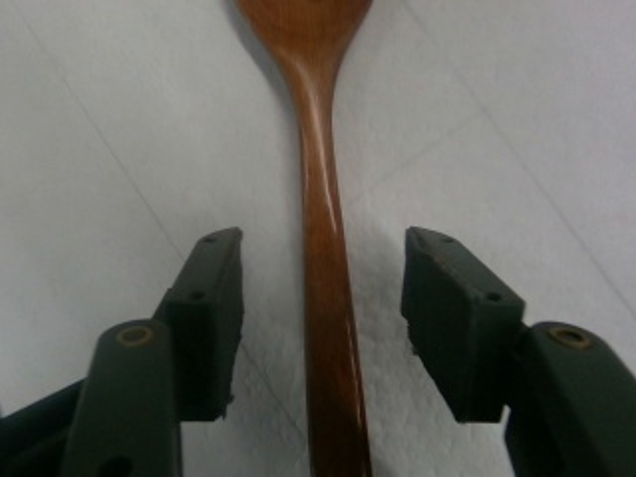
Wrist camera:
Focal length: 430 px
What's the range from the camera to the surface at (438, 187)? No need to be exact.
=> Around 122 millimeters.
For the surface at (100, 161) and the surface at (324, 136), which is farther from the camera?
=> The surface at (100, 161) lies farther out.
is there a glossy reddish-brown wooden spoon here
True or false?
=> true
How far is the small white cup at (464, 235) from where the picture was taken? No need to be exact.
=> I don't see a small white cup.
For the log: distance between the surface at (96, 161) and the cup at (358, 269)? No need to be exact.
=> I can't tell, because I don't see any cup.
